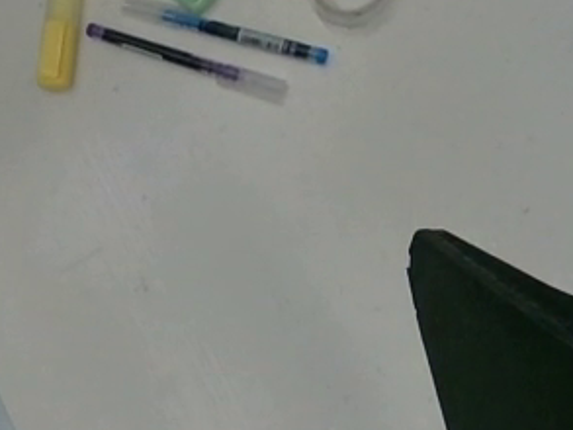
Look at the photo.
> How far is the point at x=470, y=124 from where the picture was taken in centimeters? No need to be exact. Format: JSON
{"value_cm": 47}
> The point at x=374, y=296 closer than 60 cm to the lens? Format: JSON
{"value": true}
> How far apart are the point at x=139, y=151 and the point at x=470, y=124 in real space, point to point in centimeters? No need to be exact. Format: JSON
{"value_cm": 20}
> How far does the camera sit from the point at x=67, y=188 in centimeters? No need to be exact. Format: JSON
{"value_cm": 49}
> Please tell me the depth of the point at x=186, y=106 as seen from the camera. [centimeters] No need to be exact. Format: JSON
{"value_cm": 49}
